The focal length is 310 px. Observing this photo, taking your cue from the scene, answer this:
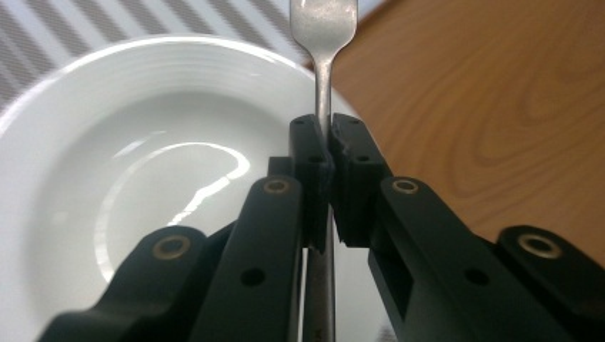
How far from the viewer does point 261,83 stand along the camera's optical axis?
0.560 feet

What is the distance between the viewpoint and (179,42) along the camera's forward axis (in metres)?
0.165

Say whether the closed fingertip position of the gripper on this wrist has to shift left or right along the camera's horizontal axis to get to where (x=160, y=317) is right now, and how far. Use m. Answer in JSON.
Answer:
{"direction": "left", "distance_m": 0.027}

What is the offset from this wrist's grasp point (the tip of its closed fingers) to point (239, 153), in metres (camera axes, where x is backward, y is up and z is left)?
(-0.077, 0.006, 0.042)

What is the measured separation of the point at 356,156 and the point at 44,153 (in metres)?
0.161

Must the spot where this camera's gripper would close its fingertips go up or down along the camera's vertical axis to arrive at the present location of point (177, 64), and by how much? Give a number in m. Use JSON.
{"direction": "up", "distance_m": 0.053}

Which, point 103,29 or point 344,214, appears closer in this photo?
point 344,214

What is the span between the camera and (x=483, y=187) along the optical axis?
199 mm

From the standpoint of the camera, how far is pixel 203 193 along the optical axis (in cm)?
18.0

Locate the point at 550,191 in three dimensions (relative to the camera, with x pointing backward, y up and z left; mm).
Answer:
(-203, -14, -164)

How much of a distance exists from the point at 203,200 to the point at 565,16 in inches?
11.34

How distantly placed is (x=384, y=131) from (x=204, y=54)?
0.117 meters

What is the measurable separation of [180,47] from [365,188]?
0.445ft

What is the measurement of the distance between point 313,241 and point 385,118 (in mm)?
134

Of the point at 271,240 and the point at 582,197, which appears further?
the point at 582,197

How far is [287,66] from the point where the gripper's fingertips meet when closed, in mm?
83

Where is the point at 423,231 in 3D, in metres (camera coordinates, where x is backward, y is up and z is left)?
(-0.064, -0.013, -0.025)

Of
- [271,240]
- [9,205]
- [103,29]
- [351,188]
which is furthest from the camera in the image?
[103,29]

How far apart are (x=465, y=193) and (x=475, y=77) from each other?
81mm

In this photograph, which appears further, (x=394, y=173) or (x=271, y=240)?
(x=394, y=173)

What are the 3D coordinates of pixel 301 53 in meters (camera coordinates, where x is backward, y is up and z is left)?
(-0.213, 0.081, 0.001)

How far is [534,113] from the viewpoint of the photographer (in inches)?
8.33

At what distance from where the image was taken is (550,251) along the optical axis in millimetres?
60

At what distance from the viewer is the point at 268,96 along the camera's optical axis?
0.171 meters

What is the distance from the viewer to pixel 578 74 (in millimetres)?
220

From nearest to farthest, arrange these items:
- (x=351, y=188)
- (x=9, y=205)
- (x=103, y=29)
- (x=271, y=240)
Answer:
(x=271, y=240) → (x=351, y=188) → (x=9, y=205) → (x=103, y=29)

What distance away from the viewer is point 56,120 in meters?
0.157
